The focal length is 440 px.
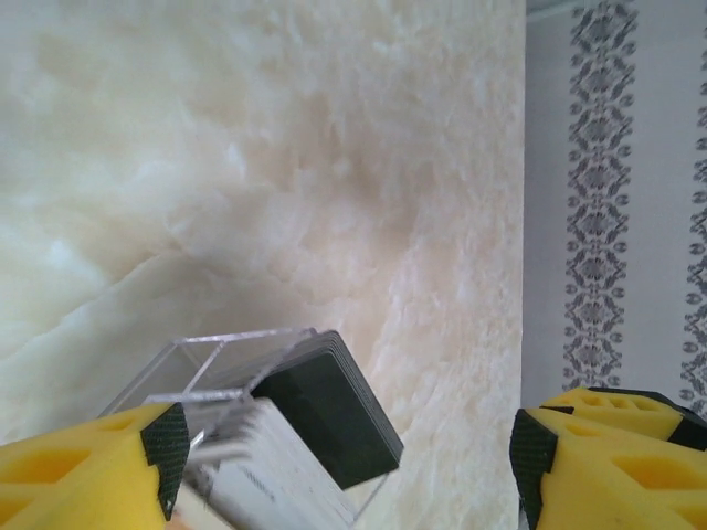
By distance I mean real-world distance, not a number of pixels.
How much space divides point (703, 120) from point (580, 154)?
125mm

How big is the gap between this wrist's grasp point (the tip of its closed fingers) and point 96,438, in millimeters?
48

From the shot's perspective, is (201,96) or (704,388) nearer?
(201,96)

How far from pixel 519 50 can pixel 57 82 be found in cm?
50.8

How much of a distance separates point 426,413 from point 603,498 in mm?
330

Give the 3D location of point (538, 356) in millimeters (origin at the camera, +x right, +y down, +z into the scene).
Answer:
(276, 125, 621)

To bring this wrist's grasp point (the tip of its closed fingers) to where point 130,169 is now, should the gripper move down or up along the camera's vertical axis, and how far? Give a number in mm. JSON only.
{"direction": "up", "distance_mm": 74}

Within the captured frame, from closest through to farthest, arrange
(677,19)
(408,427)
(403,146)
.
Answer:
(403,146) → (408,427) → (677,19)

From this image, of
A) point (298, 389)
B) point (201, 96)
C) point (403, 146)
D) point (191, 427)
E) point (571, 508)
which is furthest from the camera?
point (403, 146)

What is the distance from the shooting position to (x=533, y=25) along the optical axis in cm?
58.0

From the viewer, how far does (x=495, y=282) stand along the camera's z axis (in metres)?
0.484

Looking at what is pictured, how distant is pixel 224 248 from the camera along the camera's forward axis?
8.15 inches

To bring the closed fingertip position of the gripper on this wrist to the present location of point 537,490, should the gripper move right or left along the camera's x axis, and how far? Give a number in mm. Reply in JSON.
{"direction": "right", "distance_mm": 36}

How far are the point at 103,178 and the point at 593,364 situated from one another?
61.7 centimetres

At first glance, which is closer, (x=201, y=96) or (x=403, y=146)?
(x=201, y=96)

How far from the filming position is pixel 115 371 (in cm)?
17.1

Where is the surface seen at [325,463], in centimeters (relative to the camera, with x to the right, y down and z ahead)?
(-0.9, 8.4, 18.7)

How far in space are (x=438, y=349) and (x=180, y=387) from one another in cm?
24.8

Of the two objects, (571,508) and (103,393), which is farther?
(103,393)

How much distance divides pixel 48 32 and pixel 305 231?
0.142 metres

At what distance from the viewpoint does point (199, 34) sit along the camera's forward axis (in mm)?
190

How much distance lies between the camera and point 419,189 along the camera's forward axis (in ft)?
1.128

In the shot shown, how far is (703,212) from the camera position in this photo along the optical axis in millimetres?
491

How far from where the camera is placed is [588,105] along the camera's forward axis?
1.806ft

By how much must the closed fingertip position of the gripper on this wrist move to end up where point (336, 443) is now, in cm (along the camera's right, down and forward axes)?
(-0.5, 3.9, 8.9)

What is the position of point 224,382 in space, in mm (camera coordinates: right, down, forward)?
(-46, 43, 164)

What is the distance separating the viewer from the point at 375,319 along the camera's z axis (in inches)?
12.12
